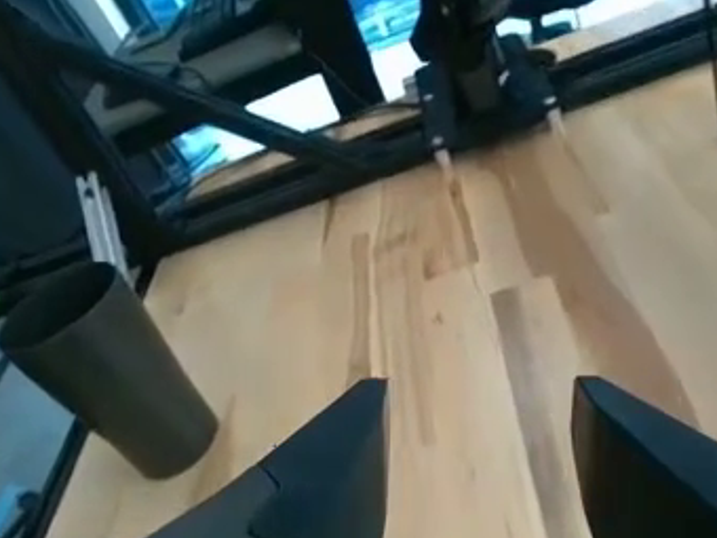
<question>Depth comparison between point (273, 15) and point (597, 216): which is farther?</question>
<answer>Point (273, 15).</answer>
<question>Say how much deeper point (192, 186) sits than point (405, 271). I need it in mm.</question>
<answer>268mm.</answer>
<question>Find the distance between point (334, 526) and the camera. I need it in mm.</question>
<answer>69mm.</answer>
